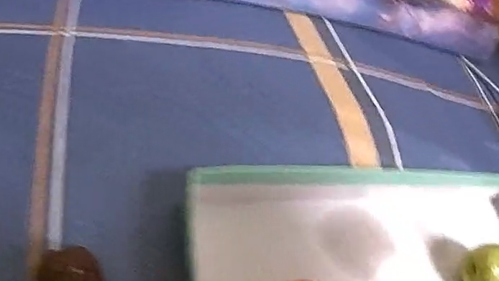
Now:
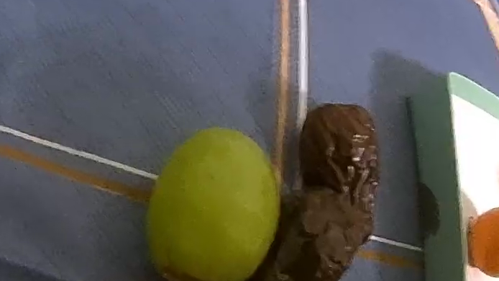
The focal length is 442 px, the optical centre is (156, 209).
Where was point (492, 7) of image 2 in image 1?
[332, 54]
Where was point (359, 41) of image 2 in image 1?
[121, 171]
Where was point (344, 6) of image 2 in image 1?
[108, 142]
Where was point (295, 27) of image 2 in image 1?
[51, 184]
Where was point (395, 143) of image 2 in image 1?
[160, 254]
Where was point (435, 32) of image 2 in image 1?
[228, 121]
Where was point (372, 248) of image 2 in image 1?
out of view
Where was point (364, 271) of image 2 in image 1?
out of view
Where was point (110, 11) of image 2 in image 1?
out of view
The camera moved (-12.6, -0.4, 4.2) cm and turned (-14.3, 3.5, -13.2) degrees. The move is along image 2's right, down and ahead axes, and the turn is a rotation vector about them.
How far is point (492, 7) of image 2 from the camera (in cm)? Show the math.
In image 1: (332, 54)
Lens distortion: too large to triangulate
Depth by eye ≈ 27.8 cm
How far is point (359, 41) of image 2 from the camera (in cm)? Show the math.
In image 1: (121, 171)
Lens distortion: too large to triangulate
Depth by eye ≈ 19.8 cm
